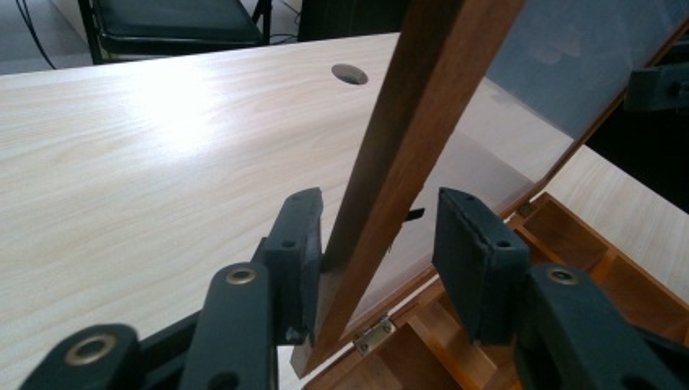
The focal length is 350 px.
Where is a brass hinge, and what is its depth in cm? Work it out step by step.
Pixel: (369, 338)
Endpoints: (358, 348), (391, 322)
Size in the image = √((391 - 358)² + (348 - 322)²) = 42 px
Physical size ≈ 2.2 cm
Depth = focal length · physical size / size in the image = 350 · 2.2 / 42 = 18.3 cm
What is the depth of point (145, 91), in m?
0.322
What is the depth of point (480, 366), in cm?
22.9
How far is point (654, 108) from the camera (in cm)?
19.5
